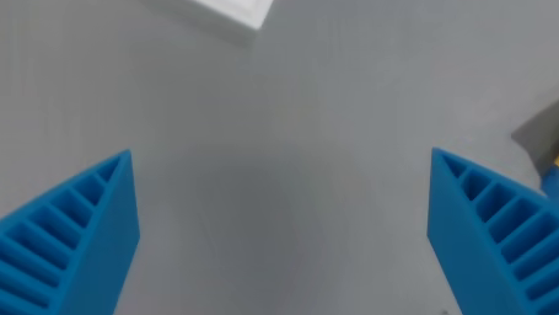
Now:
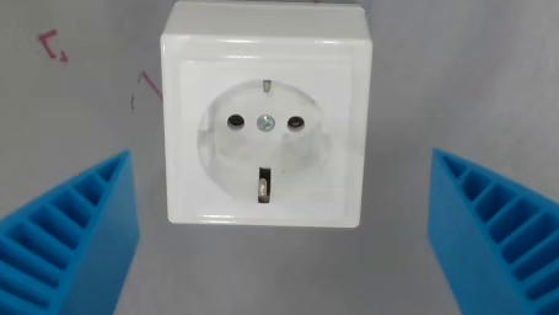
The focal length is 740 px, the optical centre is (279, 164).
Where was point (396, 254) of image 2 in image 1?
[274, 97]
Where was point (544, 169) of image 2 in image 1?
[421, 67]
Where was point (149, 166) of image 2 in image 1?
out of view
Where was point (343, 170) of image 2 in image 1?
out of view
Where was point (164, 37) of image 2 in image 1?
out of view
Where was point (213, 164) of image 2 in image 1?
out of view
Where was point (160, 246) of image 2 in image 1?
[68, 5]
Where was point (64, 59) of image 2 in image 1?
out of view
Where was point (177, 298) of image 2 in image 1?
[64, 63]
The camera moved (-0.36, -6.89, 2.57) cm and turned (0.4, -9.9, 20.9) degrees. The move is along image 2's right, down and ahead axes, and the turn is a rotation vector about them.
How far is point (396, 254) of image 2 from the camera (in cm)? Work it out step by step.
In image 1: (274, 97)
Lens distortion: small
Without the rotation = (274, 97) rotated by (-0.4, 9.9, -20.9) degrees = (377, 84)
Disparity in y = 84 - 254 = -170 px
Pixels from centre = 84 - 164 = -80 px
Depth = (focal length * move down - pixels from centre * move ahead) / disparity = (740 * (-6.89) - (-80) * 2.57) / (-170) = (-5098.6 - (-205.6)) / (-170) = -4893 / (-170) = 28.8 cm
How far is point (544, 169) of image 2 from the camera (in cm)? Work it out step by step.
In image 1: (421, 67)
Lens distortion: small
Without the rotation = (421, 67) rotated by (-0.4, 9.9, -20.9) degrees = (510, -2)
Disparity in y = -2 - 169 = -171 px
Pixels from centre = -2 - 164 = -166 px
Depth = (focal length * move down - pixels from centre * move ahead) / disparity = (740 * (-6.89) - (-166) * 2.57) / (-171) = (-5098.6 - (-426.62)) / (-171) = -4671.98 / (-171) = 27.3 cm
